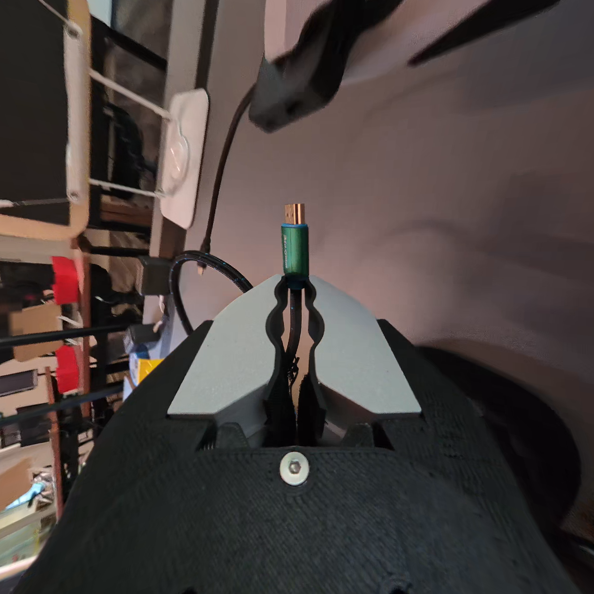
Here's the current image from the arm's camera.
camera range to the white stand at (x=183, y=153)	17.9 inches
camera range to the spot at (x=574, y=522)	5.8 inches
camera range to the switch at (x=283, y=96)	4.5 inches
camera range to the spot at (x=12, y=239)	173.9 inches
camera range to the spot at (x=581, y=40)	5.4 inches
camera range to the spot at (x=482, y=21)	3.8 inches
